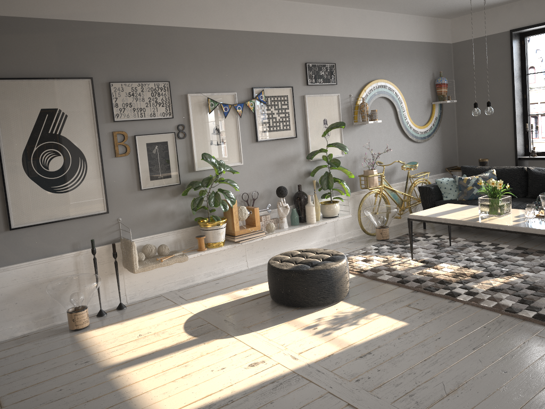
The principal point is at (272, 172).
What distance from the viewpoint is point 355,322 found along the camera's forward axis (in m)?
3.58

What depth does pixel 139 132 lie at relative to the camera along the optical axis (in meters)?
4.51

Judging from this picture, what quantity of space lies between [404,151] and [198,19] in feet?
11.8

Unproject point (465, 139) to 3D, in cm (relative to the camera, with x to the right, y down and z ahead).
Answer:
(308, -52, 752)

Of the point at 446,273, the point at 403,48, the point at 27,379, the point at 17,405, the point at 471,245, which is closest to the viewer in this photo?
the point at 17,405

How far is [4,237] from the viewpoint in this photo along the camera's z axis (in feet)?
12.7

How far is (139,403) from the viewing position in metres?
2.74

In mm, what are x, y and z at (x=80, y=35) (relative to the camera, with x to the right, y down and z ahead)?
(-1706, -1213, 4177)

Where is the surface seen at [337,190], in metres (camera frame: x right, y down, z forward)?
(0.80, 0.22, 5.76)

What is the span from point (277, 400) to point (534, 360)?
1572mm

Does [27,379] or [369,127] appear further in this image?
[369,127]

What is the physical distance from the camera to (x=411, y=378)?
2.75m

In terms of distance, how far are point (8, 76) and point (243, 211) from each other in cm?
245

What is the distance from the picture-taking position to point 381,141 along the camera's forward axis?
6.57 meters

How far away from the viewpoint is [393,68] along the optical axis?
6.67 m

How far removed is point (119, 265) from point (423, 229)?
13.1 feet

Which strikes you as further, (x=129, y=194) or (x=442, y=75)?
(x=442, y=75)

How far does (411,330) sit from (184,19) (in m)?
3.56

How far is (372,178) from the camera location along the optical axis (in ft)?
20.0

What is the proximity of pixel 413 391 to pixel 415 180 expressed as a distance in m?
4.41

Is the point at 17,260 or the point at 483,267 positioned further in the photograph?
the point at 483,267

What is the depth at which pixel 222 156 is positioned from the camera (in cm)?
504

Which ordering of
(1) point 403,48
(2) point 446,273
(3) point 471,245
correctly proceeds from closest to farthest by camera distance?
(2) point 446,273, (3) point 471,245, (1) point 403,48
